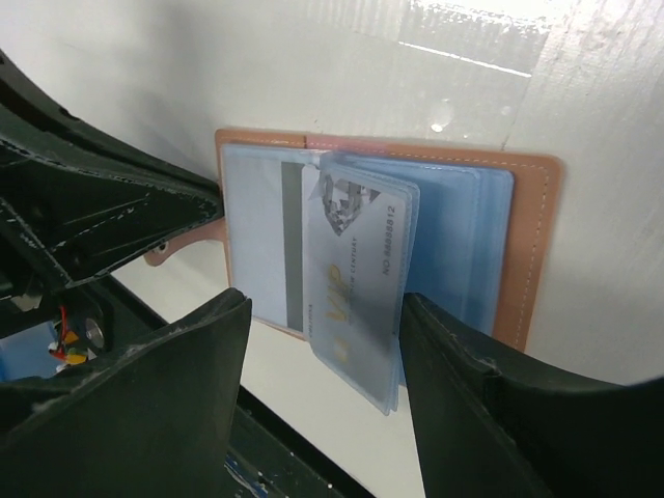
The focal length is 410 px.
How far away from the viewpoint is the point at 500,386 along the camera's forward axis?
0.062 meters

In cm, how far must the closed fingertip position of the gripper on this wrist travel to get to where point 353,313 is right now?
1.7

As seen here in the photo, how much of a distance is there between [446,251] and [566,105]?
0.197 feet

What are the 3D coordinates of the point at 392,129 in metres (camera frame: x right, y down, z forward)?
(0.023, -0.045, 0.153)

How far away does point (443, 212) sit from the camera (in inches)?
5.79

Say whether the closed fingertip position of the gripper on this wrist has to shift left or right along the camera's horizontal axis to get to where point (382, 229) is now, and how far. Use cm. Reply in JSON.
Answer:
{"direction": "right", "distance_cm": 1.9}

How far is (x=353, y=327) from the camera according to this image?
0.164 meters

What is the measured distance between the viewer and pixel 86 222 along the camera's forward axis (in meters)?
0.179

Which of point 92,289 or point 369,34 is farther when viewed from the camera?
point 92,289

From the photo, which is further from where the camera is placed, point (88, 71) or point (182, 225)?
point (88, 71)

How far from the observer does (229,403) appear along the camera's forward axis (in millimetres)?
120

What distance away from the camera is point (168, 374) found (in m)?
0.074

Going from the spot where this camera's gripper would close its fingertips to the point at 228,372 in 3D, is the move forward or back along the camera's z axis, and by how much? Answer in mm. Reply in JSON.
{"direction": "back", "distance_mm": 32}

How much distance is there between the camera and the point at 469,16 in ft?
0.420

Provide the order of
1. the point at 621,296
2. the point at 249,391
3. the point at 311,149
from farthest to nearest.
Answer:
1. the point at 249,391
2. the point at 311,149
3. the point at 621,296

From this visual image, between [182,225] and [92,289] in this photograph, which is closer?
[182,225]

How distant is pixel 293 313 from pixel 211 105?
113mm

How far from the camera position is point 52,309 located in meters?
0.378

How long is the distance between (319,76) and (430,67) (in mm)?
47

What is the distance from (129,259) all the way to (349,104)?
0.422 ft

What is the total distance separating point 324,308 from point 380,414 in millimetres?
68

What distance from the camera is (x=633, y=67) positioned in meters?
0.110

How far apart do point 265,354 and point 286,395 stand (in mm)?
28

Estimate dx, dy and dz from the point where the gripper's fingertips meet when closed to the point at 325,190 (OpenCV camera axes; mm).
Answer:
(0, -41, 7)

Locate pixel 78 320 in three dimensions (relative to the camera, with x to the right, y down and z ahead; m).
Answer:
(-0.231, 0.066, 0.365)

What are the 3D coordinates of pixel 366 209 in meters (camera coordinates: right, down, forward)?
(0.012, -0.013, 0.140)

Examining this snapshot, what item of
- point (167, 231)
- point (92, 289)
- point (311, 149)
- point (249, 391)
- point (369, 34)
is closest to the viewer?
point (369, 34)
